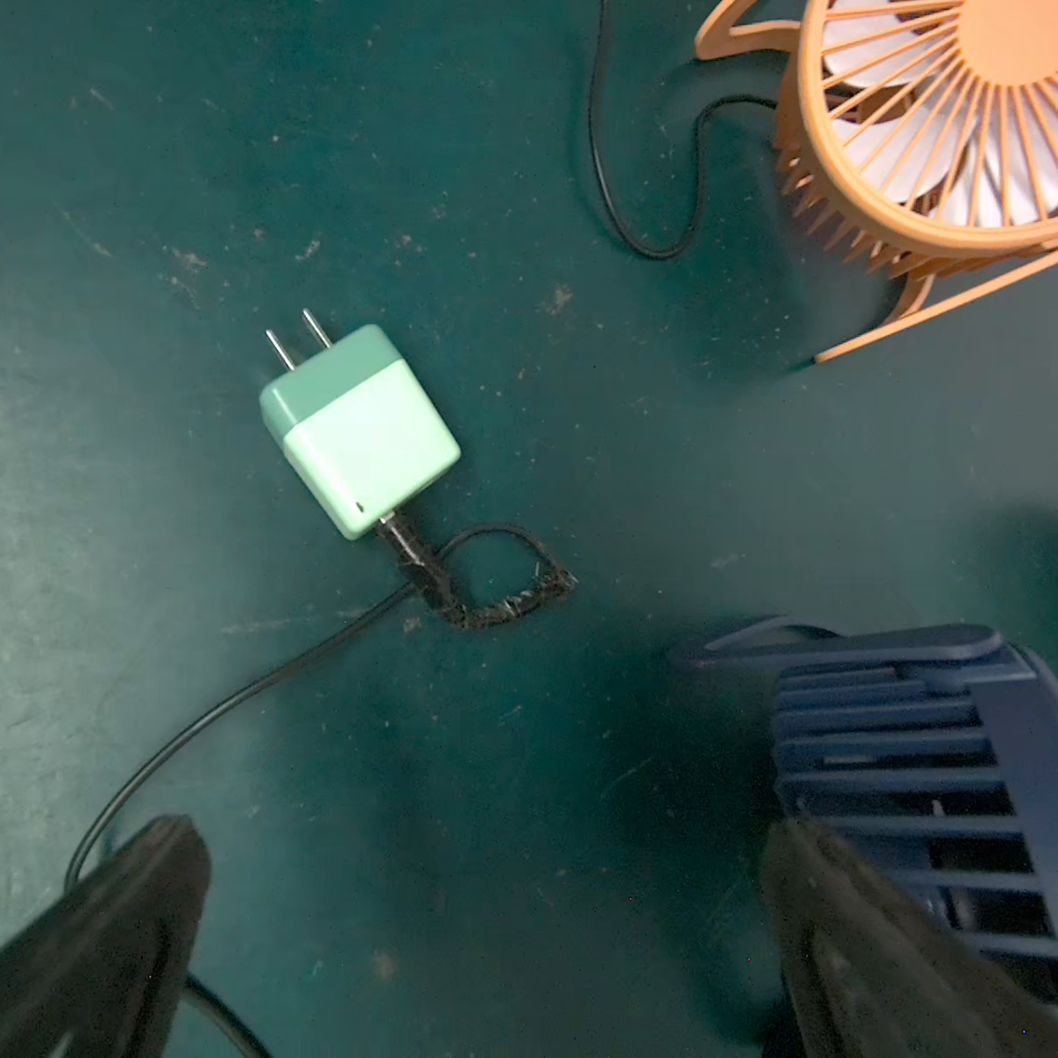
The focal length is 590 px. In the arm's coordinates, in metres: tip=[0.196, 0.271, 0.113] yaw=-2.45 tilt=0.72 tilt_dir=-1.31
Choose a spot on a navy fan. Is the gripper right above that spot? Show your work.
Navy fan: pixel (937, 778)
Spot straight below the gripper: (377, 746)
Error right in the image ≈ 0.121 m
Error up in the image ≈ 0.001 m
Image right, in the arm's axes = (cos(yaw), sin(yaw)) = (cos(-2.45), sin(-2.45)) = (-0.770, -0.638)
Image up, in the arm's axes = (-sin(yaw), cos(yaw)) = (0.638, -0.770)
Move = error right × image right + error up × image up = 0.121 × (-0.770, -0.638) + 0.001 × (0.638, -0.770) = (-0.093, -0.078) m
Goal = tip + move = (0.196, 0.271) + (-0.093, -0.078) = (0.103, 0.193) m
Distance to move = √((-0.093)² + (-0.078)²) = 0.121 m
Lined up (within 0.02 m)? 0.121 ≥ 0.02, so no
